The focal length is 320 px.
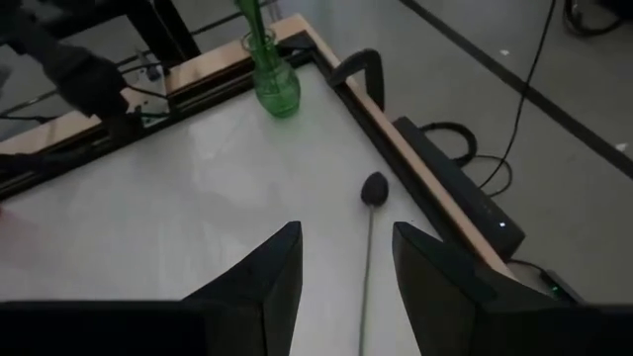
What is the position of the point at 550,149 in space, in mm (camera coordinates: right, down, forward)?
(962, -125, 1326)

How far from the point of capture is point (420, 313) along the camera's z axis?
83 millimetres

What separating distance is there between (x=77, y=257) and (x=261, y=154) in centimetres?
30.8

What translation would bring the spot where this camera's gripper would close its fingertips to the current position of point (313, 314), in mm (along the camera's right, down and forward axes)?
(-17, 132, 250)

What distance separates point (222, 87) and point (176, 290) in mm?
371

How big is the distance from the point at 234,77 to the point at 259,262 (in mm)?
611

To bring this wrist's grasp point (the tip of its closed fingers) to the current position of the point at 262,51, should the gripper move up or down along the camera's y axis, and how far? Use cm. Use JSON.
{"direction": "up", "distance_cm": 19.7}

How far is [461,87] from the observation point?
1608 millimetres

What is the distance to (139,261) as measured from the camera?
443mm

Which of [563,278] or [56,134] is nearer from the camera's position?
[56,134]

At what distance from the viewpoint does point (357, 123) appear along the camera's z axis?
1.653 feet

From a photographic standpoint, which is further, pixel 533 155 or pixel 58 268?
pixel 533 155

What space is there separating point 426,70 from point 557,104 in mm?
623

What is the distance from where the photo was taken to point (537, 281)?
1.071m

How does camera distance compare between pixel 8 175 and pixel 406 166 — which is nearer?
pixel 406 166

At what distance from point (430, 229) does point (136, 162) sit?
49.0cm

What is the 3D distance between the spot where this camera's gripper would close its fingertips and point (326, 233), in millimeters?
306

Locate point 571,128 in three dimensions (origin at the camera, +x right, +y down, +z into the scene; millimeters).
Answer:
(1077, -221, 1360)

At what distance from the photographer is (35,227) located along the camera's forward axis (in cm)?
51.8

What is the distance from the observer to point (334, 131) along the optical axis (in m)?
0.504

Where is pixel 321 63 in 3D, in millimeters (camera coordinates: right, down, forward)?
(6, -210, 584)

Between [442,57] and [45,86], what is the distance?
2906 mm

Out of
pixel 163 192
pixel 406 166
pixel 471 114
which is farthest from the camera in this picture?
pixel 471 114

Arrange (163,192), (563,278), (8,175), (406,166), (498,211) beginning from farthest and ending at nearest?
(563,278) > (498,211) > (8,175) > (163,192) > (406,166)

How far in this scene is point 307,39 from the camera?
24.51 inches

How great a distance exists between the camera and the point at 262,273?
0.225ft

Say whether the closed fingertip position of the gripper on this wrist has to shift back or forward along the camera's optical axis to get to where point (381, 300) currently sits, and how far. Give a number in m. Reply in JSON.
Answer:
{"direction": "forward", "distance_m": 0.244}
